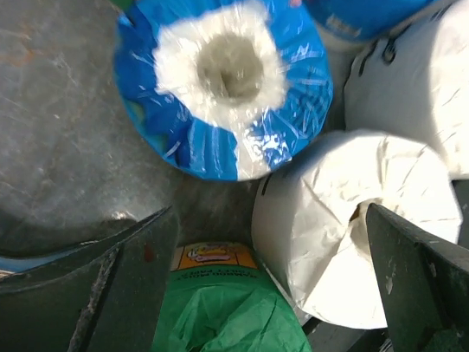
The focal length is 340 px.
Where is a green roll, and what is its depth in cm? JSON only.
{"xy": [228, 324], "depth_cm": 15.7}
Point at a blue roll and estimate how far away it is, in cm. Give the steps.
Position in the image: (229, 129)
Edge pixels: (130, 117), (313, 25)
Apparent size = √((313 − 130)² + (117 − 25)²) = 205 px
Physical size ≈ 10.4 cm
Depth = focal length × physical size / apparent size = 340 × 10.4 / 205 = 17.2 cm
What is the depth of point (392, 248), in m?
0.116
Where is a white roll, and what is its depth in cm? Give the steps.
Position in the image: (311, 204)
Edge pixels: (290, 294), (417, 143)
Apparent size = √((417 − 290)² + (294 − 143)²) = 197 px
Physical size ≈ 10.4 cm
Depth = focal length × physical size / apparent size = 340 × 10.4 / 197 = 17.9 cm
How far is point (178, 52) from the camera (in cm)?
15.9
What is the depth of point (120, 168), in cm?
25.3
